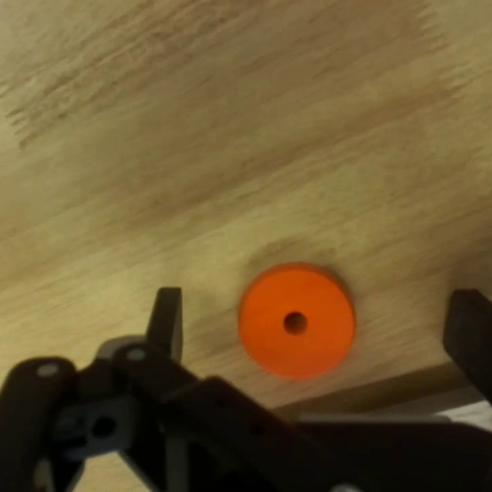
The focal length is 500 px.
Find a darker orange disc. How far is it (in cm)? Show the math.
Position in the image: (296, 322)
Edges: (238, 321), (354, 321)
Span in pixels = 354 - 238 = 116 px
Actual span ≈ 3.6 cm
Distance from the camera = focal length × actual span / span in pixels = 500 × 3.6 / 116 = 15.5 cm
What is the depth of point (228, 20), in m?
0.153
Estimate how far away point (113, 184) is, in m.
0.165
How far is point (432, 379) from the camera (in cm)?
16.4
